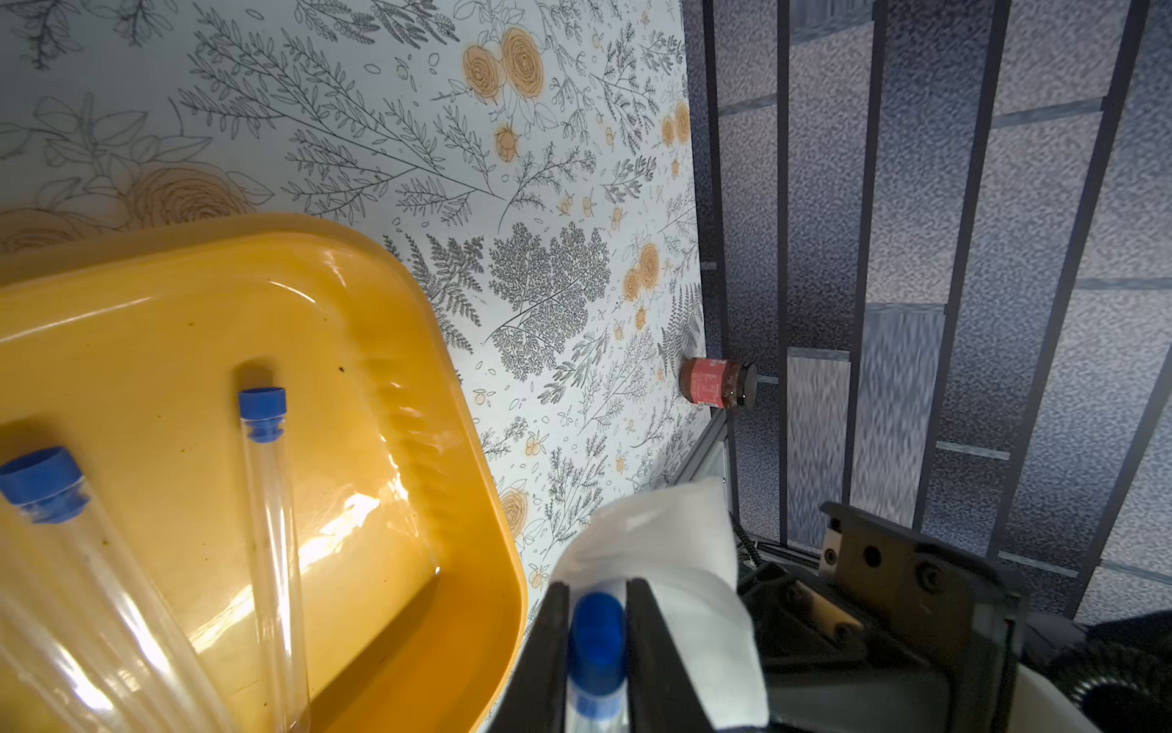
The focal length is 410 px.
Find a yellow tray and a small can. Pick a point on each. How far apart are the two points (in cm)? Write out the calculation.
Yellow tray: pixel (160, 319), depth ≈ 15.3 cm
Small can: pixel (718, 383), depth ≈ 49.9 cm
Offset across the image ≈ 31.5 cm
Depth offset = 49.9 − 15.3 = 34.6 cm
Straight-line distance = √(offset across the image² + depth offset²) = √(31.5² + 34.6²) = 46.8 cm
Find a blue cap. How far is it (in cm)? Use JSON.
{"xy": [600, 624], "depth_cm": 8.5}
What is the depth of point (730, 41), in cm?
49.2
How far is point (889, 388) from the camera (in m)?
0.544
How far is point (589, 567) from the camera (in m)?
0.099
